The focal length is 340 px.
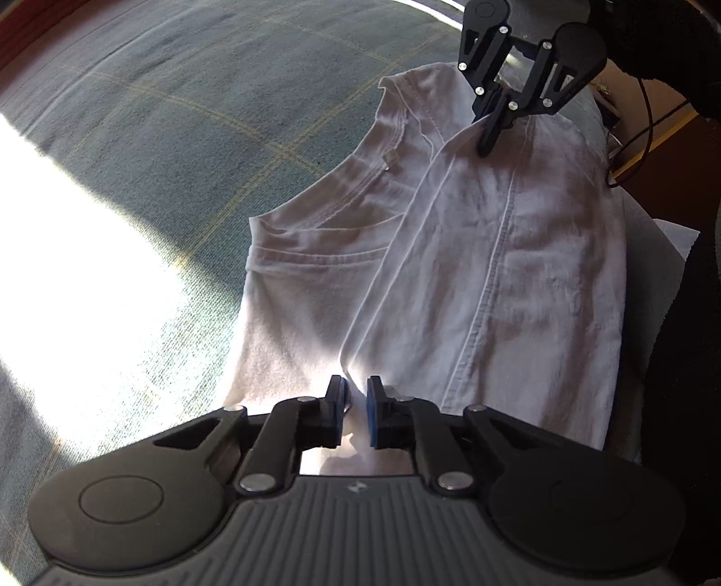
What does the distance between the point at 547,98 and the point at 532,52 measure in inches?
1.94

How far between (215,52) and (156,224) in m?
0.189

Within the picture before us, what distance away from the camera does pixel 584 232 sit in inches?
9.90

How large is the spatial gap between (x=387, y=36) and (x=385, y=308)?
0.310 m

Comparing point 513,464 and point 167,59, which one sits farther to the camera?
point 167,59

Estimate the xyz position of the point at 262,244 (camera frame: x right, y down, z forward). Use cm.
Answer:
(-4.9, -3.2, 16.9)

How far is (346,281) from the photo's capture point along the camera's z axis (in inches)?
7.16

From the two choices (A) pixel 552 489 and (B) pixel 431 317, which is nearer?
(A) pixel 552 489

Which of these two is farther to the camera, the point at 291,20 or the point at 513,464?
the point at 291,20

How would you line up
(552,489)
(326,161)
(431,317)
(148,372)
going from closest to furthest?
1. (552,489)
2. (148,372)
3. (431,317)
4. (326,161)

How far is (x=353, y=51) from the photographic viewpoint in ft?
0.841

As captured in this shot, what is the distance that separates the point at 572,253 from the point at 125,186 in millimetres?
336

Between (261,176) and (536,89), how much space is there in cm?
21.0

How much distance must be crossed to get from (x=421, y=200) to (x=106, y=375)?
8.48 inches

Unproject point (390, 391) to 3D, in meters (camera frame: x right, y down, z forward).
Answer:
(0.016, 0.042, 0.161)

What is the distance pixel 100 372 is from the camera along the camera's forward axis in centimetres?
14.0

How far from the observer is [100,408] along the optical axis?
0.441 ft

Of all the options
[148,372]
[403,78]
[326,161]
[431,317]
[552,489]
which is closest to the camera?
[552,489]

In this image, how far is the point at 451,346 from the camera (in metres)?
0.183

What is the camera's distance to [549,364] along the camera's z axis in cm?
19.6

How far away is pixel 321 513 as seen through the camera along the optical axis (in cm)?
5.1

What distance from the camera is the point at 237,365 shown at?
15.9 cm

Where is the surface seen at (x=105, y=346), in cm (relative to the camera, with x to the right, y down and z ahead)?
(-13.7, 2.2, 14.5)
